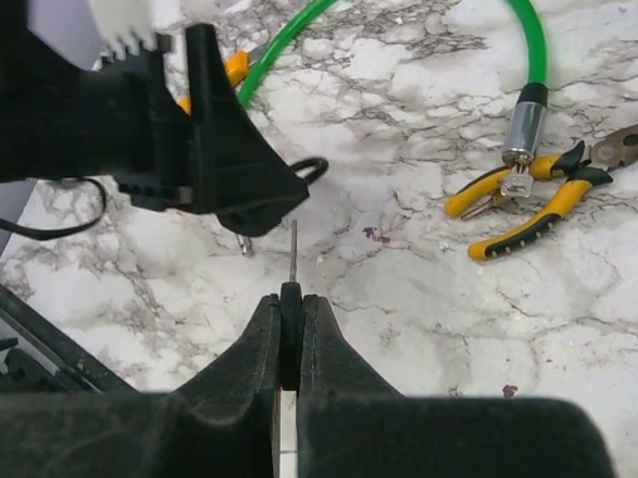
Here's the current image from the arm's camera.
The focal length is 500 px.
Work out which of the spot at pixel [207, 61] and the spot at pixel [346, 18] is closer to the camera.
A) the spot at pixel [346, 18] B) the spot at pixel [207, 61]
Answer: B)
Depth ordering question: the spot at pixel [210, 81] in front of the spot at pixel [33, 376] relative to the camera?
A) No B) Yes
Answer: B)
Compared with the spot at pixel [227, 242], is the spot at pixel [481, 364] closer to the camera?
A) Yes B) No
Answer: A)
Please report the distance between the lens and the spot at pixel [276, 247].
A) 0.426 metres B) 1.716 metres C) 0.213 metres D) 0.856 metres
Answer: A)
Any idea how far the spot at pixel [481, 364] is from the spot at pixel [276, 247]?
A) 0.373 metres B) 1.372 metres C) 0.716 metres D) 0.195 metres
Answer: D)
